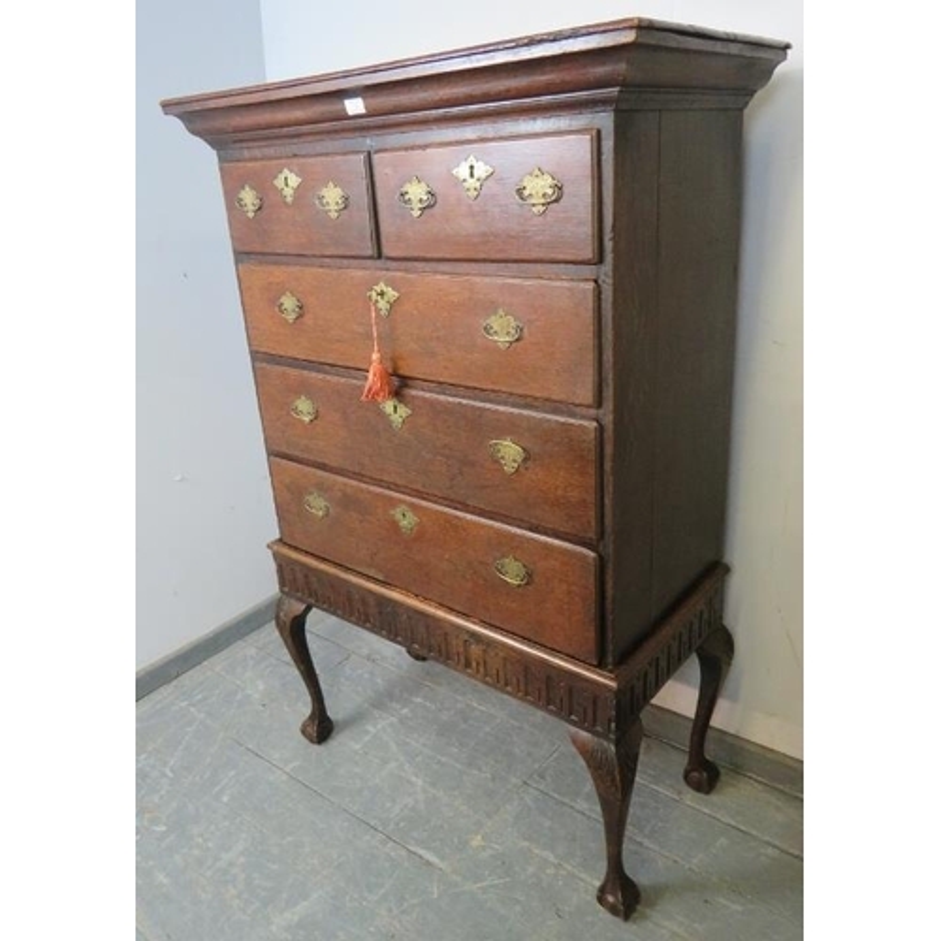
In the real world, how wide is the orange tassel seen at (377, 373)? 4 cm
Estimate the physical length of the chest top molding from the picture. 95 cm
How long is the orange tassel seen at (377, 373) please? 17 cm
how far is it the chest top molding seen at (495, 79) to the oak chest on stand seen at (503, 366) 45 cm
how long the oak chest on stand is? 150 cm
